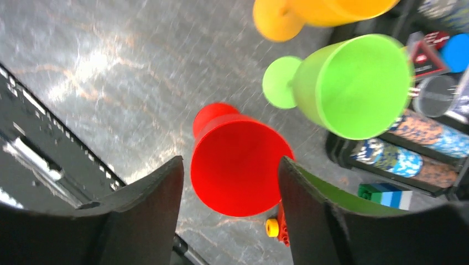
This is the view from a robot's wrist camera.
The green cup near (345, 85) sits 24.5 centimetres from the camera.
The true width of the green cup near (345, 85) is 8.0 centimetres.
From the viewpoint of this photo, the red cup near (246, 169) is 22.4 centimetres away.
